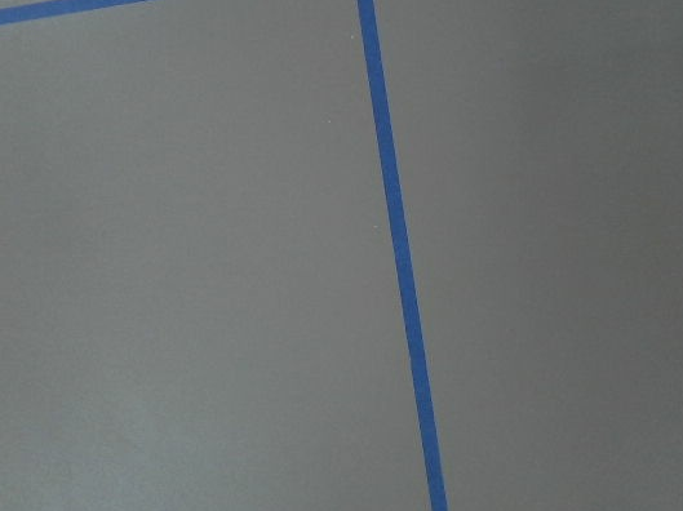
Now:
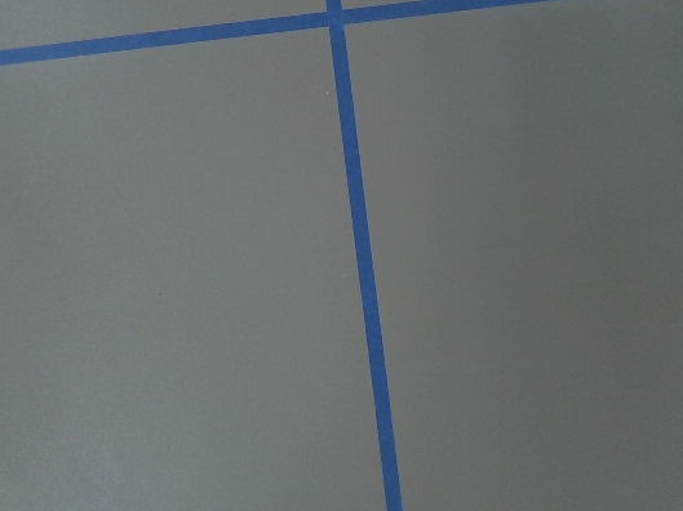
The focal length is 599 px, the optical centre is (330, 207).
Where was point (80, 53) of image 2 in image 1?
[97, 6]
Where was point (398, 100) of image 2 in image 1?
[426, 41]
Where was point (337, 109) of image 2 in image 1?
[363, 53]
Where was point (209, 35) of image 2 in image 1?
out of view
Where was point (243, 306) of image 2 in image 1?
[274, 260]
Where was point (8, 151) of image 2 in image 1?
[29, 110]
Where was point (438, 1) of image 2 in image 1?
out of view
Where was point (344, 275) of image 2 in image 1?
[375, 225]
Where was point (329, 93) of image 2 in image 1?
[355, 37]
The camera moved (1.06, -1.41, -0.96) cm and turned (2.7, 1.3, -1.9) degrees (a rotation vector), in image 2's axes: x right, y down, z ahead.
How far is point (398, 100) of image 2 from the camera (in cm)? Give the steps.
Match in image 1: (426, 41)
Lens distortion: small
With the camera's turn undone = (426, 41) rotated by (-2.7, -1.3, 1.9) degrees = (416, 75)
Shift in y = 75 - 100 = -25 px
Pixels from centre = 75 - 207 = -132 px
Depth = (focal length × move down - pixels from centre × move ahead) / shift = (599 × (-1.41) - (-132) × (-0.96)) / (-25) = (-844.59 - 126.72) / (-25) = -971.31 / (-25) = 38.9 cm
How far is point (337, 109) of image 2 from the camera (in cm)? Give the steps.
Match in image 1: (363, 53)
Lens distortion: small
With the camera's turn undone = (363, 53) rotated by (-2.7, -1.3, 1.9) degrees = (354, 84)
Shift in y = 84 - 109 = -25 px
Pixels from centre = 84 - 207 = -123 px
Depth = (focal length × move down - pixels from centre × move ahead) / shift = (599 × (-1.41) - (-123) × (-0.96)) / (-25) = (-844.59 - 118.08) / (-25) = -962.67 / (-25) = 38.5 cm
